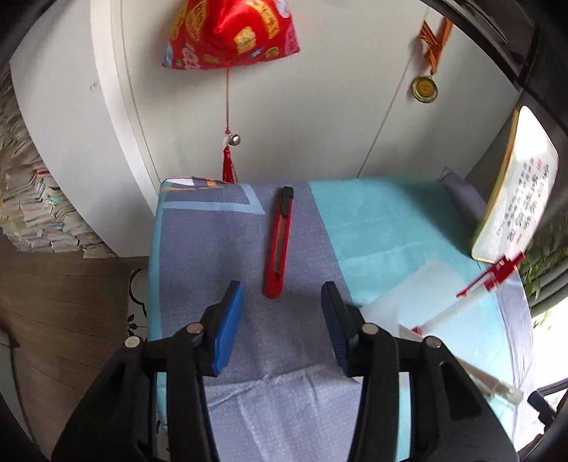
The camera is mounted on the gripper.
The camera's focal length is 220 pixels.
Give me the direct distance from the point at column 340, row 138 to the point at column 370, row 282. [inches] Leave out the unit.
14.4
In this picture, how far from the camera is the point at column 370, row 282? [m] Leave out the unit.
0.195
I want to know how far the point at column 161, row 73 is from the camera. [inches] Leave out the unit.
9.7
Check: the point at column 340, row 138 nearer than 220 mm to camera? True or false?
False.
